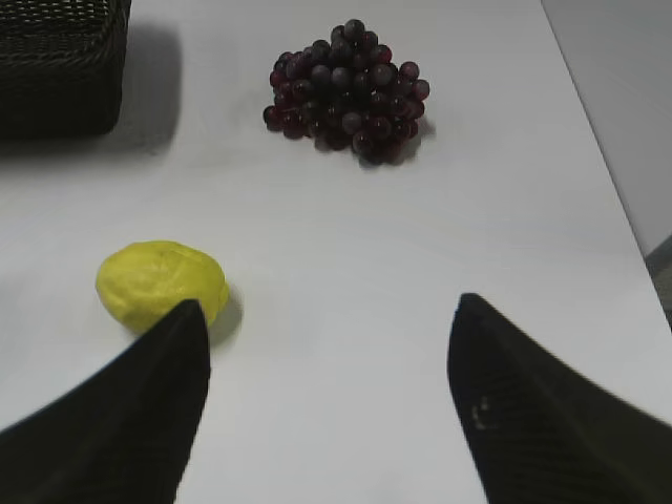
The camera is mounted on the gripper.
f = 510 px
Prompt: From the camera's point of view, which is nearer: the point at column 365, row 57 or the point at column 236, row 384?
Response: the point at column 236, row 384

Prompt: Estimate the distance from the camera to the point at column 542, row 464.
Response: 0.076 m

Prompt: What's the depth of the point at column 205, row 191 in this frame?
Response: 0.447 m

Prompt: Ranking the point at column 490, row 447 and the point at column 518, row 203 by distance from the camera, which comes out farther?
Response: the point at column 518, row 203

